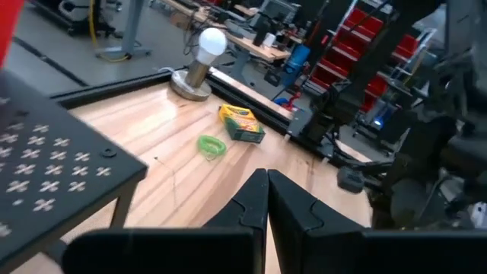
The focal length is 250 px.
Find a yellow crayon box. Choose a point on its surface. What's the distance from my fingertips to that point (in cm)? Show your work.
Where the fingertips would meet: pixel (268, 182), depth ≈ 11.0 cm
Yellow crayon box: pixel (242, 125), depth ≈ 50.8 cm
Forward = object depth - fingertip depth = 50.8 - 11.0 = 39.8 cm
Right of the fingertips ≈ -1.7 cm
Down from the fingertips ≈ -4.8 cm
Distance = sqrt(forward^2 + right^2 + down^2) = sqrt(39.8^2 + (-1.7)^2 + (-4.8)^2) = 40.1 cm
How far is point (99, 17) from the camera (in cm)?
251.4
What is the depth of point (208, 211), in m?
0.325
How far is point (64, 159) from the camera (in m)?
0.133
